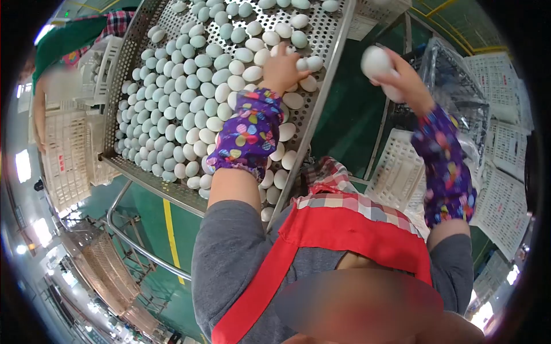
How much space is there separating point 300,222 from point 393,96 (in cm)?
25.9

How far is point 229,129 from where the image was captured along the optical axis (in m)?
0.319

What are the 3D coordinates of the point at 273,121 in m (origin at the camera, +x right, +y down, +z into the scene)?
(0.006, -0.107, 0.340)

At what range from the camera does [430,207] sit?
23.5 centimetres

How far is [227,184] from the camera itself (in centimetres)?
26.9

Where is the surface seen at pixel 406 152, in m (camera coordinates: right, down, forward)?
(0.439, -0.073, 0.445)

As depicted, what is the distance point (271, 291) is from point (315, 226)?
10.5cm

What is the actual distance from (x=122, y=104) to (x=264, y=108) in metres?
0.669

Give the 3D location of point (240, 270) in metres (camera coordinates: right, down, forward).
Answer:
(-0.030, 0.093, 0.154)

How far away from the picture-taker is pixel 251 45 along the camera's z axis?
41.2 centimetres

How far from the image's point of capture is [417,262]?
0.508 ft

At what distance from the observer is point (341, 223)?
0.735 ft

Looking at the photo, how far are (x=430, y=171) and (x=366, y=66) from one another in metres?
0.217

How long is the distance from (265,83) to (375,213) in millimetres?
337

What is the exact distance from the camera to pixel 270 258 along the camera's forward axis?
0.582 feet

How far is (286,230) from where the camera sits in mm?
213

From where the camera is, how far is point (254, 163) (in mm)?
326

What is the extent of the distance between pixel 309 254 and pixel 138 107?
73.3cm
